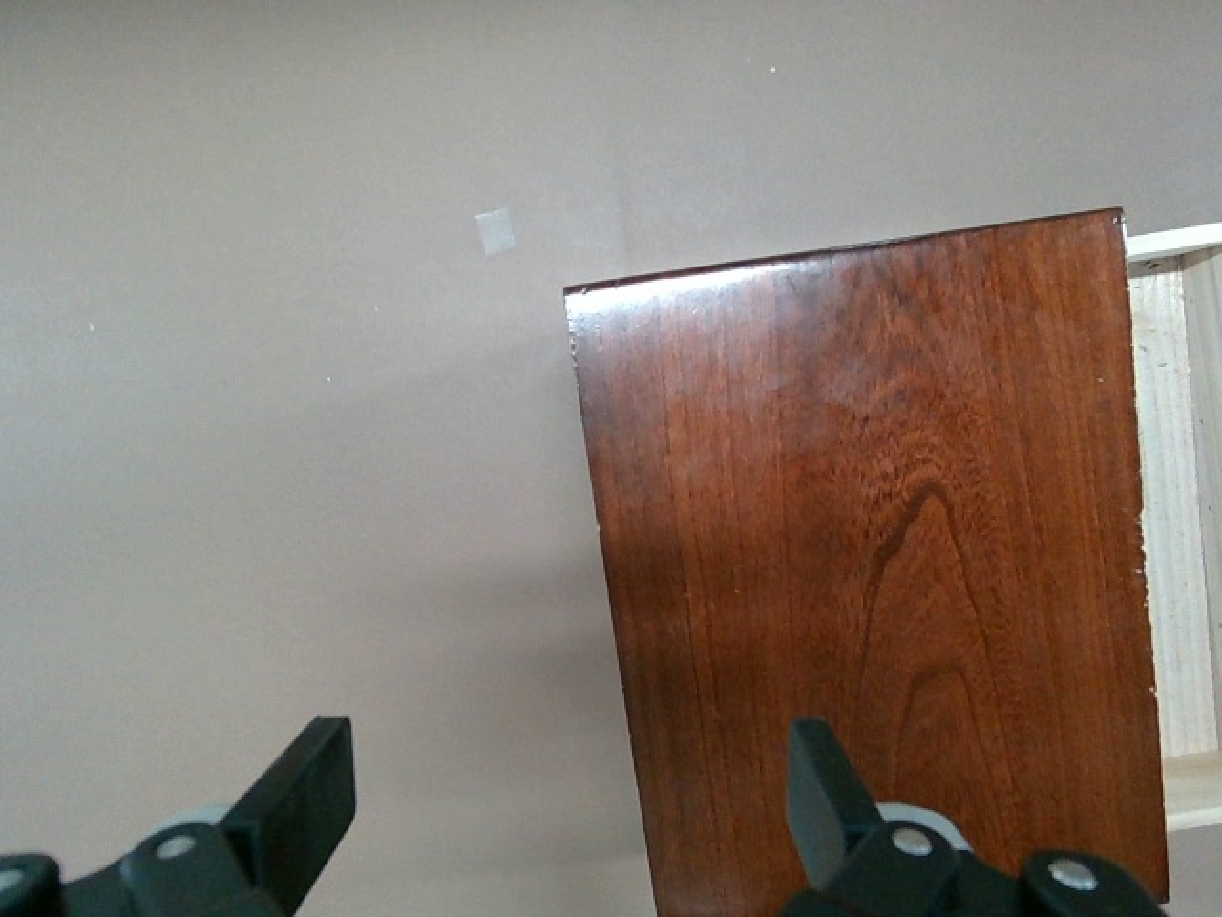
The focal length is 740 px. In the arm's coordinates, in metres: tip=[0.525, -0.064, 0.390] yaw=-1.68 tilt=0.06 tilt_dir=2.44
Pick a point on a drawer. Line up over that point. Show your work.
Drawer: at (1184, 497)
Going straight down, the gripper lands at: (608, 544)
Error right in the image ≈ 0.334 m
Error up in the image ≈ 0.000 m
Image right, in the arm's axes = (cos(yaw), sin(yaw)) = (cos(-1.68), sin(-1.68)) = (-0.109, -0.994)
Image up, in the arm's axes = (-sin(yaw), cos(yaw)) = (0.994, -0.109)
Move = error right × image right + error up × image up = 0.334 × (-0.109, -0.994) + 0.000 × (0.994, -0.109) = (-0.036, -0.332) m
Goal = tip + move = (0.525, -0.064) + (-0.036, -0.332) = (0.489, -0.396) m
Distance to move = √((-0.036)² + (-0.332)²) = 0.334 m
Lined up before moving (within 0.02 m)? 0.334 ≥ 0.02, so no
